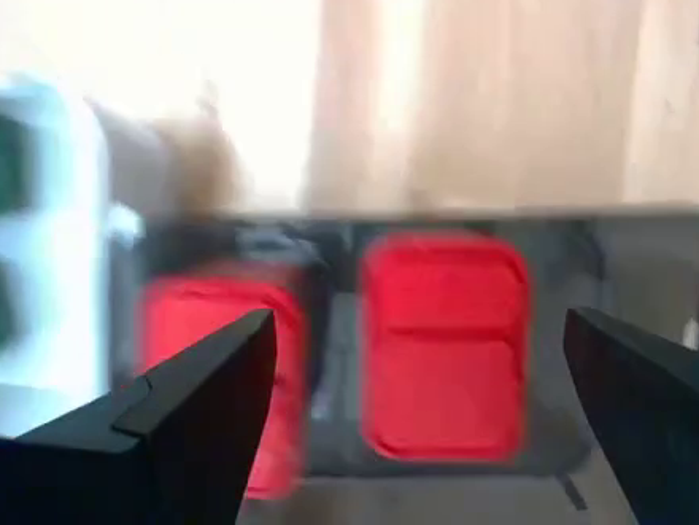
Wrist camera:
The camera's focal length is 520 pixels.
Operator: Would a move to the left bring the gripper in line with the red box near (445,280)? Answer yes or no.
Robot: no
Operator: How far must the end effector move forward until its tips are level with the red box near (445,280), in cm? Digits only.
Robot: 3.9
